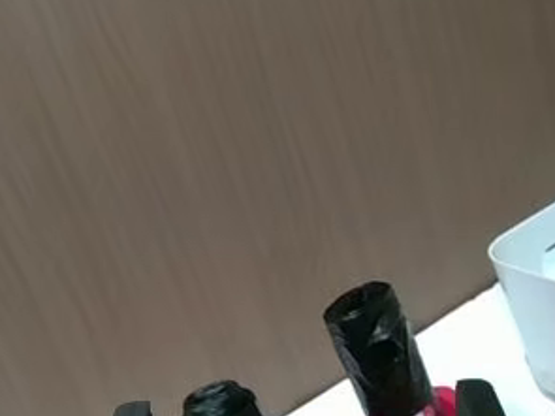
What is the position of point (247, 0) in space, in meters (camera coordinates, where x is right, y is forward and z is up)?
(-0.023, 0.554, 0.157)

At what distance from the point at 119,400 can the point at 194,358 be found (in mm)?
64

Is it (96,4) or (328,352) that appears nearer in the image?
(96,4)

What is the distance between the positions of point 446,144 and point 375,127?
0.079m

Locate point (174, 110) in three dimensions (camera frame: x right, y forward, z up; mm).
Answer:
(-76, 543, 72)

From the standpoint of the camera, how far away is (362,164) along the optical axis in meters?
0.625

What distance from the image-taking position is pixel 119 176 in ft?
1.745

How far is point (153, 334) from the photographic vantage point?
0.563 meters

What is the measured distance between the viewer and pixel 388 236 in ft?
2.133

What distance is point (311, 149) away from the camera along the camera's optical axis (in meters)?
0.600

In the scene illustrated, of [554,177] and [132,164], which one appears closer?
[132,164]

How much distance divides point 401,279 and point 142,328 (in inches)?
9.38

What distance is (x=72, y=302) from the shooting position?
1.741ft

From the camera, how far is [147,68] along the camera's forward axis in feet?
1.732

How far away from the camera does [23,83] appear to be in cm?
49.2

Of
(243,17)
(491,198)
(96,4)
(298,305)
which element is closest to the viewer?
(96,4)

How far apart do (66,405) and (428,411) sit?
26.7cm

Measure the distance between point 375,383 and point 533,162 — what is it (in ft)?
1.273

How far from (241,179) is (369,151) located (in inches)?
4.70

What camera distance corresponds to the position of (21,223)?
19.90 inches

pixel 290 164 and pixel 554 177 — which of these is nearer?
pixel 290 164

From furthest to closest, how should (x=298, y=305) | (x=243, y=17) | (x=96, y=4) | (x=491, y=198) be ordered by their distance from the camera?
(x=491, y=198) → (x=298, y=305) → (x=243, y=17) → (x=96, y=4)

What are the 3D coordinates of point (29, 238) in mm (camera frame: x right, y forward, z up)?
(-171, 510, -20)
